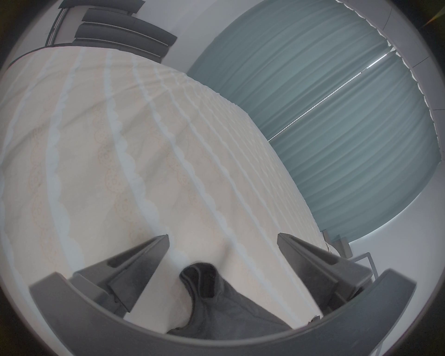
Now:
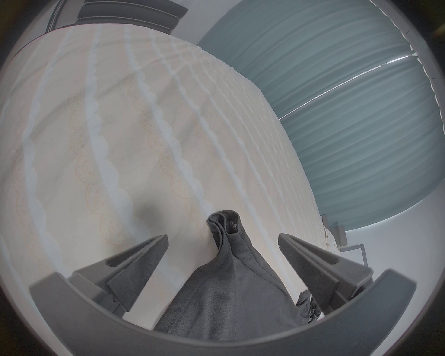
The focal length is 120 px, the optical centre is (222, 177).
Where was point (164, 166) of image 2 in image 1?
[122, 210]
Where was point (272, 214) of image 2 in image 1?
[268, 249]
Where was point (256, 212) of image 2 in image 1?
[247, 253]
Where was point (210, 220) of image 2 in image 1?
[182, 276]
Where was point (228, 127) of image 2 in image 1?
[210, 155]
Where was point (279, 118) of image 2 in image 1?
[268, 140]
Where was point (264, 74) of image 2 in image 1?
[251, 98]
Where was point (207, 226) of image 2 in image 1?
[180, 282]
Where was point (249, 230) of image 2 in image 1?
[238, 276]
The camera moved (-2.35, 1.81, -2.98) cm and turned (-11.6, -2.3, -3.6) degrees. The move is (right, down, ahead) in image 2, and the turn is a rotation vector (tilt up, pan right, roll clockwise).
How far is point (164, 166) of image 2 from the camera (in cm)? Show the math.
Match in image 1: (122, 210)
Lens distortion: too large to triangulate
Estimated depth ≈ 12.1 cm
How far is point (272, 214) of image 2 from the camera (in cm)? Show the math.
Match in image 1: (268, 249)
Lens distortion: too large to triangulate
Estimated depth ≈ 24.8 cm
